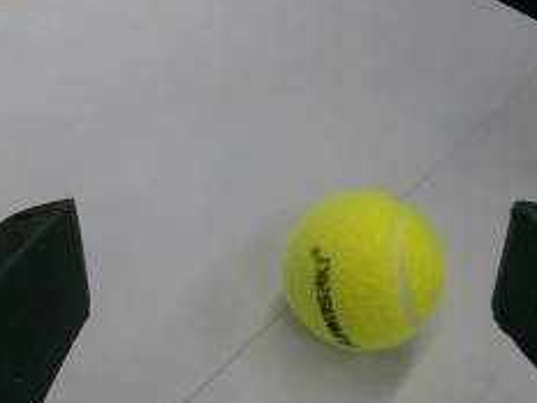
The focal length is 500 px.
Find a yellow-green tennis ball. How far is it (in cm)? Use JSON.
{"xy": [362, 262], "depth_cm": 18.4}
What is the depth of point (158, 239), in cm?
24.6
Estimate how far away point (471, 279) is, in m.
0.267
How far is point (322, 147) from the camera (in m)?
0.308
